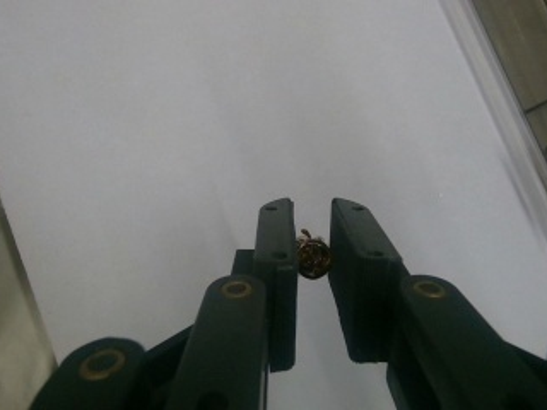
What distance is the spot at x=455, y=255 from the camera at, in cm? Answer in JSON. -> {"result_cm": 16.5}
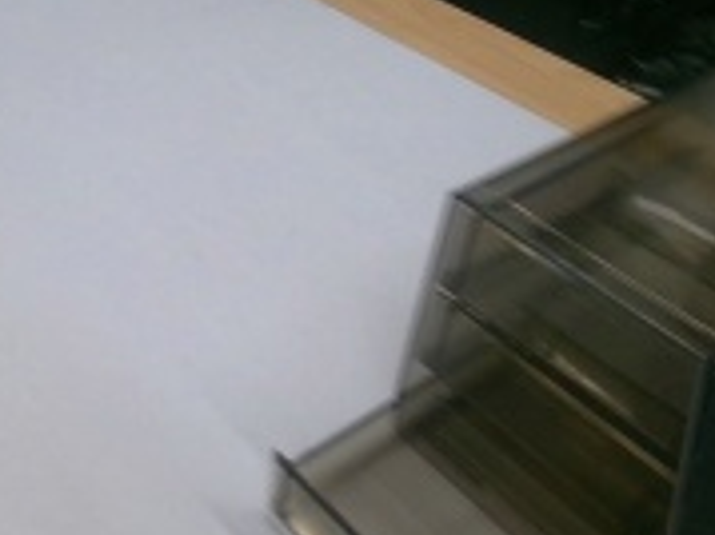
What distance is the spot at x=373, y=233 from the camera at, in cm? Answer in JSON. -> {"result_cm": 39.4}
